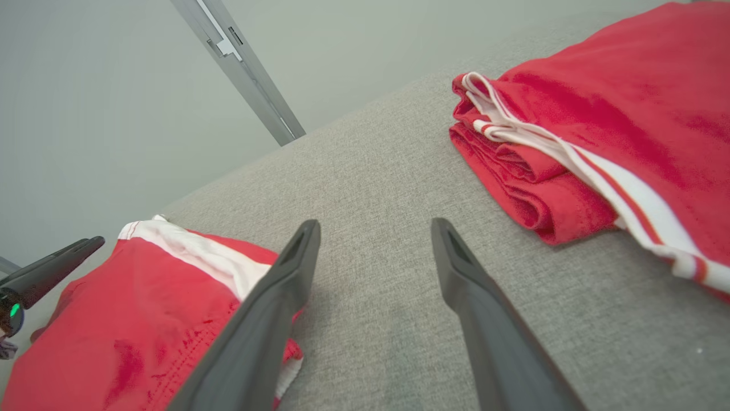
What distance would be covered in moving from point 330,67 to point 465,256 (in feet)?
2.03

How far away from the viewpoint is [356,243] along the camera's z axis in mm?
177

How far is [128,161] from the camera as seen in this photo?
2.167 feet

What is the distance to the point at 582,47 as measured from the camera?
18.5cm

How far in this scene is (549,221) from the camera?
0.407 feet

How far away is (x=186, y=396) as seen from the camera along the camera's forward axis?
52mm

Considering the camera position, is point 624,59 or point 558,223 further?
point 624,59

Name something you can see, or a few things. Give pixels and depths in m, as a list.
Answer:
- garment [142, 307]: 0.189 m

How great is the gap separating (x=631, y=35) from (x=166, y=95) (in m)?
0.73

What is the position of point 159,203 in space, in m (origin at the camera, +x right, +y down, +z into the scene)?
(-0.545, -0.001, 0.744)

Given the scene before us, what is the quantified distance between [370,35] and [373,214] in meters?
0.53

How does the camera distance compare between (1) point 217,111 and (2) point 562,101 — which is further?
(1) point 217,111

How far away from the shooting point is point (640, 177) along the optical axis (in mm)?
115

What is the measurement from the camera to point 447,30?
0.59 metres

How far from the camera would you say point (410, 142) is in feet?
0.77

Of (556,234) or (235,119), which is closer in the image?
(556,234)

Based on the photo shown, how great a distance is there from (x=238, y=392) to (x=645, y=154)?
0.595 ft

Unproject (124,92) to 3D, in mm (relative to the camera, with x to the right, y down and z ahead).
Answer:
(-500, -233, 569)
